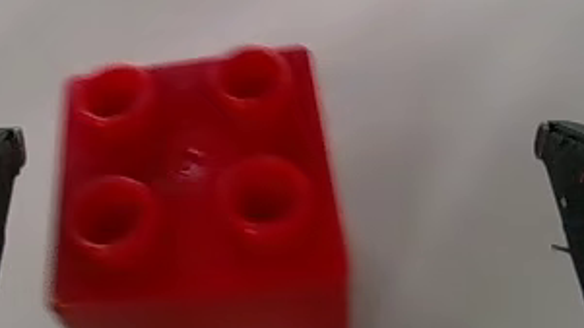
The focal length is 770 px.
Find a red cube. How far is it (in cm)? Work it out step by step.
Position in the image: (202, 274)
Edge pixels: (56, 247), (339, 212)
Apparent span = √((339 − 56)² + (247 − 212)²) = 285 px
True span ≈ 3.5 cm
Distance from the camera = focal length × true span ÷ apparent span = 770 × 3.5 ÷ 285 = 9.5 cm
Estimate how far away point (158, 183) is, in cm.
9.8
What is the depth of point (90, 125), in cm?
10.1
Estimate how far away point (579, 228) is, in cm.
9.3
